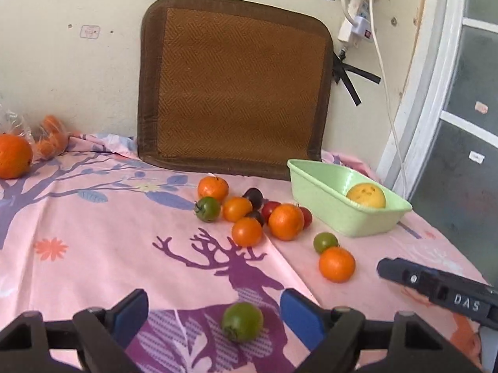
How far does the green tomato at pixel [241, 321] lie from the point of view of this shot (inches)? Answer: 7.6 in
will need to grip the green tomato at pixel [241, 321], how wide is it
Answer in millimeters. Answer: 30 mm
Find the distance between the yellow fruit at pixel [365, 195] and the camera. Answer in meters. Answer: 0.386 m
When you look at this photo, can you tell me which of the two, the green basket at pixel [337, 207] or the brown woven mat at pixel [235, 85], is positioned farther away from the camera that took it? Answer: The brown woven mat
